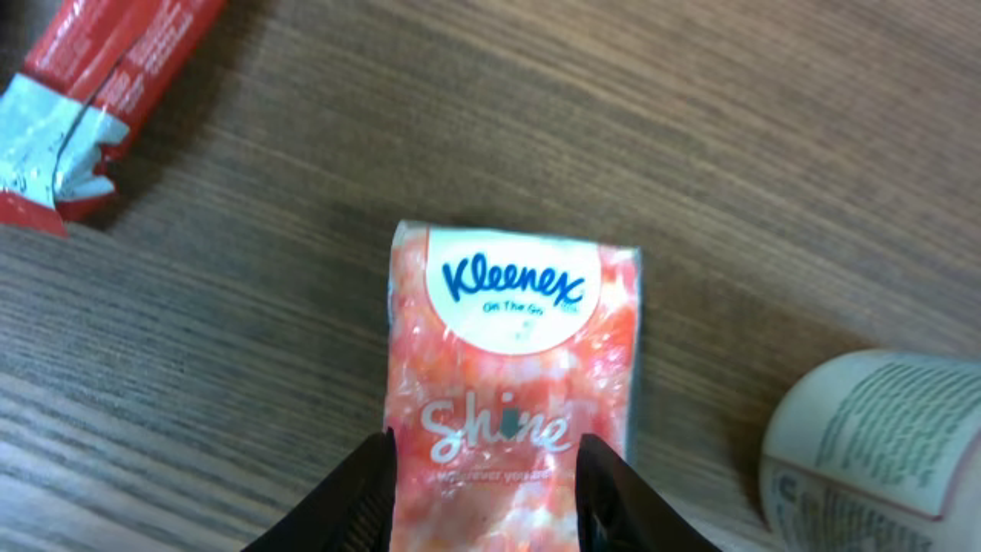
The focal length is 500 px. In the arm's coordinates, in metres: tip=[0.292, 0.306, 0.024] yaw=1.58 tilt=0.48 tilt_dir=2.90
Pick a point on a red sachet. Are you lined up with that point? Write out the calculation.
Red sachet: at (111, 52)
Spot straight below the gripper: (482, 453)
Offset right in the picture ~ -0.080 m
Offset up in the picture ~ 0.084 m
Picture right, in the arm's axes = (cos(yaw), sin(yaw)) = (cos(1.58), sin(1.58)) = (-0.009, 1.000)
Picture up, in the arm's axes = (-sin(yaw), cos(yaw)) = (-1.000, -0.009)
Move = offset right * picture right + offset up * picture up = -0.080 * (-0.009, 1.000) + 0.084 * (-1.000, -0.009) = (-0.083, -0.081) m
Goal = tip + move = (0.292, 0.306) + (-0.083, -0.081) = (0.209, 0.225) m
Distance to move = sqrt((-0.083)**2 + (-0.081)**2) = 0.116 m
Lined up (within 0.02 m)? 0.116 >= 0.02, so no
